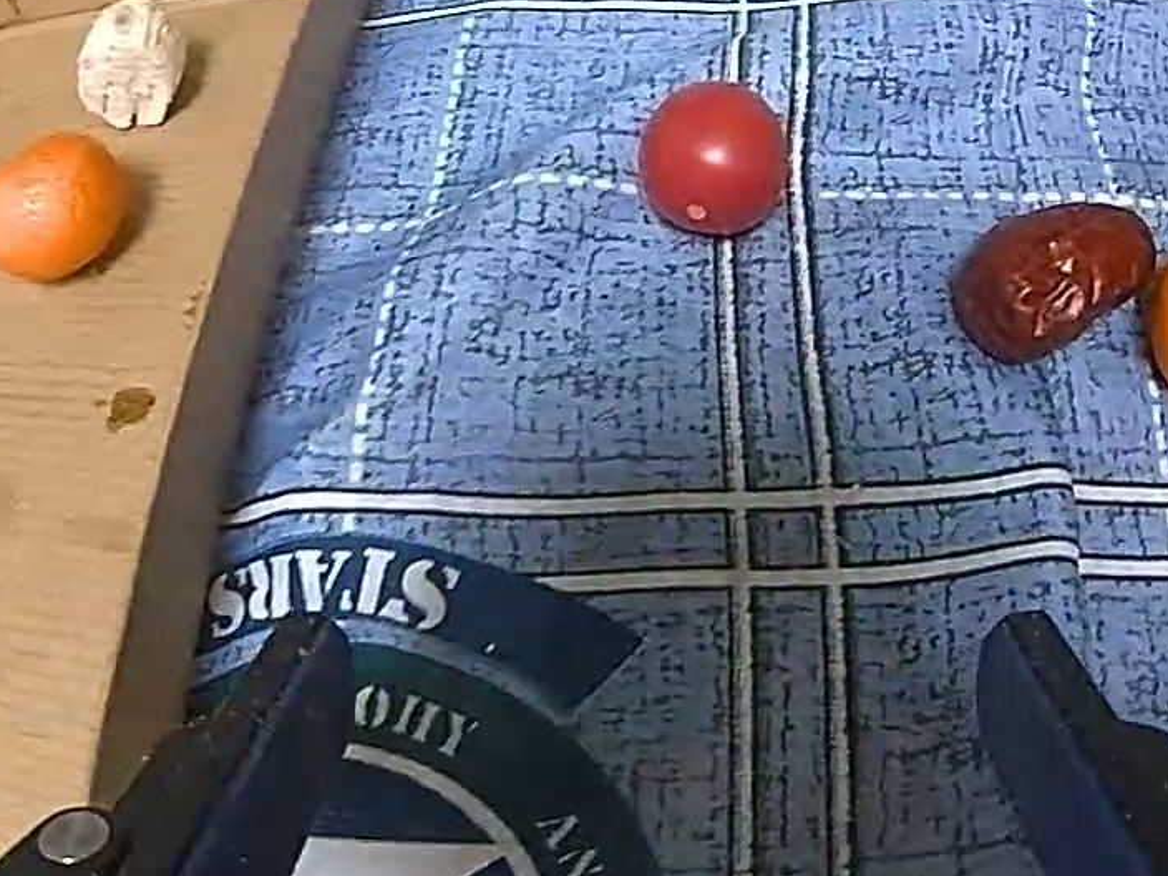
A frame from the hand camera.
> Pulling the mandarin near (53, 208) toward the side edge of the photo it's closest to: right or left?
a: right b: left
b: left
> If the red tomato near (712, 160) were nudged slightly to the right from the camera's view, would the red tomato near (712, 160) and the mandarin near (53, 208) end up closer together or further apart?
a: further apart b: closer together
a: further apart
